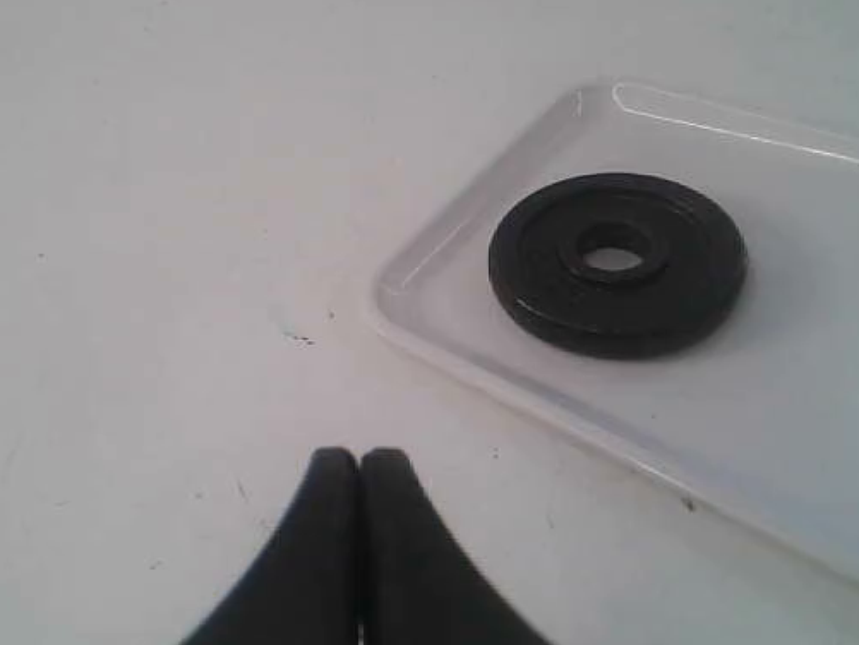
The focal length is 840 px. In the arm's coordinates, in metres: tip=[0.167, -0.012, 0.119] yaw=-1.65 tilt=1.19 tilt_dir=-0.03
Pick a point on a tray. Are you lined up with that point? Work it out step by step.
Tray: at (770, 402)
Going straight down, the gripper lands: below the picture
Gap right in the picture ≈ 0.121 m
Gap up in the picture ≈ 0.109 m
Picture right, in the arm's axes = (cos(yaw), sin(yaw)) = (cos(-1.65), sin(-1.65)) = (-0.079, -0.997)
Picture up, in the arm's axes = (-sin(yaw), cos(yaw)) = (0.997, -0.079)
Move = gap right × picture right + gap up × picture up = 0.121 × (-0.079, -0.997) + 0.109 × (0.997, -0.079) = (0.099, -0.129) m
Goal = tip + move = (0.167, -0.012) + (0.099, -0.129) = (0.266, -0.141) m
Distance to move = √(0.099² + (-0.129)²) = 0.163 m
Lined up (within 0.02 m)? 0.163 ≥ 0.02, so no
